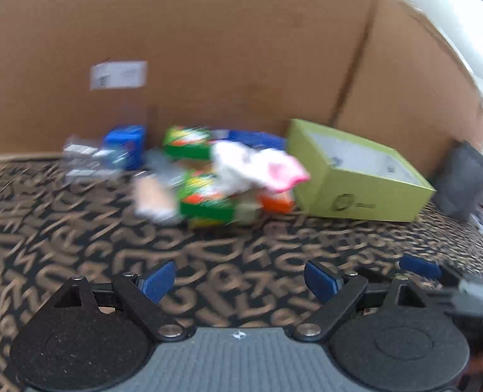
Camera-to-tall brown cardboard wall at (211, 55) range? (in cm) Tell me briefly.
Roughly 30.0 cm.
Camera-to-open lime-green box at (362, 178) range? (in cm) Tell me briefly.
Roughly 29.1 cm.
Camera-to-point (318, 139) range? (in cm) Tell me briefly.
Roughly 41.4 cm.
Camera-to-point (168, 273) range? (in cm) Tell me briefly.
Roughly 12.0 cm.
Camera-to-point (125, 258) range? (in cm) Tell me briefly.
Roughly 18.1 cm.
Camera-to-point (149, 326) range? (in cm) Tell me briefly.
Roughly 5.8 cm.
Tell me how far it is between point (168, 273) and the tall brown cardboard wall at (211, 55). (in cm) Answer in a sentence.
It's about 30.9 cm.
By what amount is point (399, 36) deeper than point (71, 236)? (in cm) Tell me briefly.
By about 13.4 cm.
